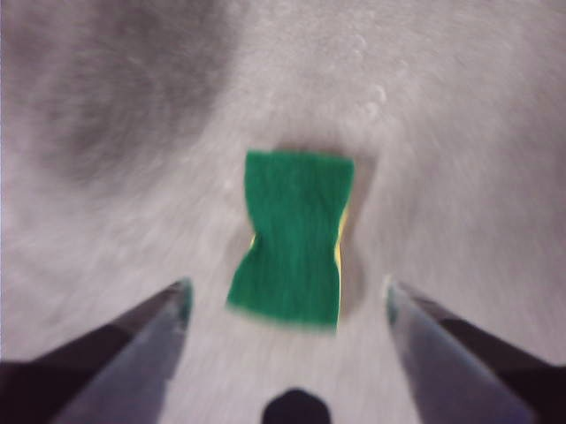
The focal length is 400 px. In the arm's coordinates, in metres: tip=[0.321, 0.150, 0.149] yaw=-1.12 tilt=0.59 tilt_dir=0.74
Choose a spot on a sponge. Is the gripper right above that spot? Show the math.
Sponge: pixel (286, 282)
Where the gripper would land: (325, 299)
Error right in the picture ~ -0.022 m
Error up in the picture ~ 0.009 m
Picture right, in the arm's axes = (cos(yaw), sin(yaw)) = (cos(-1.12), sin(-1.12)) = (0.436, -0.900)
Picture up, in the arm's axes = (-sin(yaw), cos(yaw)) = (0.900, 0.436)
Move = error right * picture right + error up * picture up = -0.022 * (0.436, -0.900) + 0.009 * (0.900, 0.436) = (-0.001, 0.024) m
New position = tip + move = (0.321, 0.150) + (-0.001, 0.024) = (0.320, 0.174) m
Length of the move = sqrt((-0.001)**2 + 0.024**2) = 0.024 m
Lined up (within 0.02 m)? 0.024 >= 0.02, so no
